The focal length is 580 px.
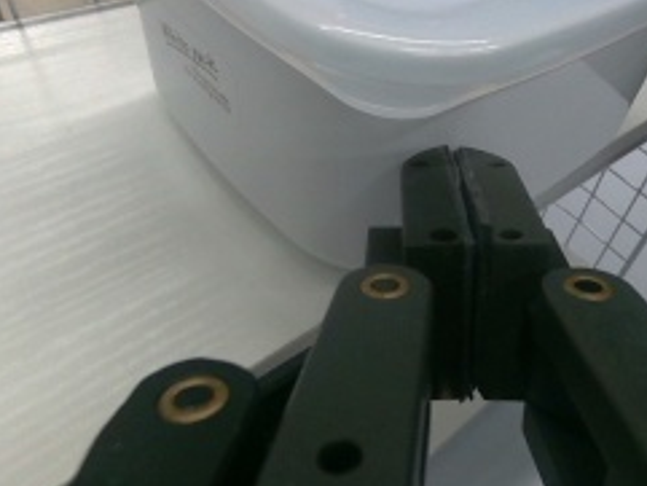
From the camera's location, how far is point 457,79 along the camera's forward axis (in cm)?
10.0

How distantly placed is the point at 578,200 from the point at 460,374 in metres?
0.399

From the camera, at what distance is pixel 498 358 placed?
0.286ft

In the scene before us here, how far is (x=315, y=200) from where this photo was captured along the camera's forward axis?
15.3cm

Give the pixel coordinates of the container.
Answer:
[409,12]

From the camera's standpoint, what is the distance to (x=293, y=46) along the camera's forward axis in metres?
0.102

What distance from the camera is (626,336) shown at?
62 mm

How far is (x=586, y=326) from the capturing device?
6.5 centimetres

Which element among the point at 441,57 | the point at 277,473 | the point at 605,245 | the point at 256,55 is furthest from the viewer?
the point at 605,245

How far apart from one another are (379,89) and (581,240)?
0.361 metres

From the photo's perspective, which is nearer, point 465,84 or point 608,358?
point 608,358

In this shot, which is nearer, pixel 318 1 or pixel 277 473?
pixel 277 473

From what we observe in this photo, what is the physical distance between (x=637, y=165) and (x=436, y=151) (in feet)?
1.422

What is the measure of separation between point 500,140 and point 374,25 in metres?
0.064

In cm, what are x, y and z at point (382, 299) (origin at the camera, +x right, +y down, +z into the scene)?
(0.8, 0.7, 7.3)

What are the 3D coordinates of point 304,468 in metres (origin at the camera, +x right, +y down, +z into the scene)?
(-0.001, 0.019, 0.051)

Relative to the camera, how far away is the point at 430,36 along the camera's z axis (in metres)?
0.098

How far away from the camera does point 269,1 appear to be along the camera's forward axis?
10.5 cm
